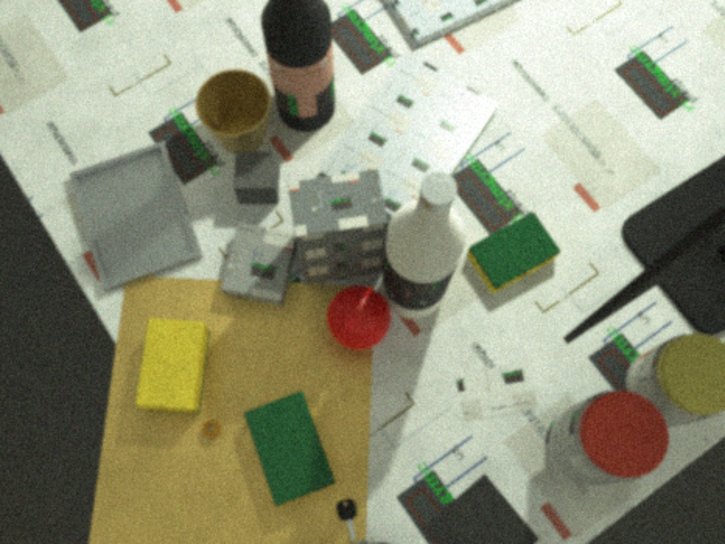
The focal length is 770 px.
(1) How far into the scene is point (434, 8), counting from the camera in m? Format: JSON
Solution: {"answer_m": 1.019}
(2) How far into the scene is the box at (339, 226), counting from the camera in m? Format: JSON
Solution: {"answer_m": 0.768}
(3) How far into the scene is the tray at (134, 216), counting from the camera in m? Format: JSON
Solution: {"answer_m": 0.948}
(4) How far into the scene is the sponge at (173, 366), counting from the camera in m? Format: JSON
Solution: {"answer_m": 0.857}
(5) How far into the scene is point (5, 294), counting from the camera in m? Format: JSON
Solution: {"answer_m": 1.668}
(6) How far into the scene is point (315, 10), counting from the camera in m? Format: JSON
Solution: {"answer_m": 0.788}
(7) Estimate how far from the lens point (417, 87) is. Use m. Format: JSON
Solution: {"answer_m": 0.986}
